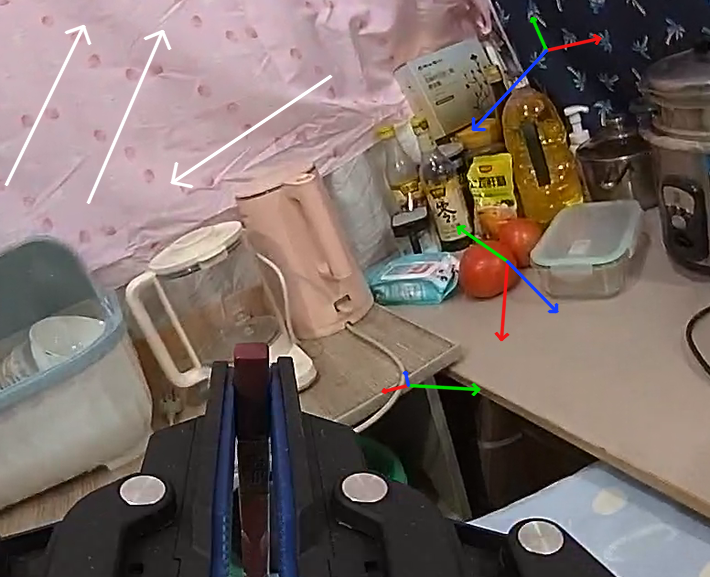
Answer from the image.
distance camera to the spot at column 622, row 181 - 87.6cm
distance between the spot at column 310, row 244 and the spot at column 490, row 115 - 56.8cm
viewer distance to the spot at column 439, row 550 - 7.0cm
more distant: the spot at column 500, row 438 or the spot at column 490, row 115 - The spot at column 490, row 115
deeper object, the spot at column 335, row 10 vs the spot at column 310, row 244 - The spot at column 335, row 10
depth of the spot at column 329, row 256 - 78.4cm
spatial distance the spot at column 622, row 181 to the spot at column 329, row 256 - 51.8cm
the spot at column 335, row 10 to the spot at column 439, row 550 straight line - 107.6cm
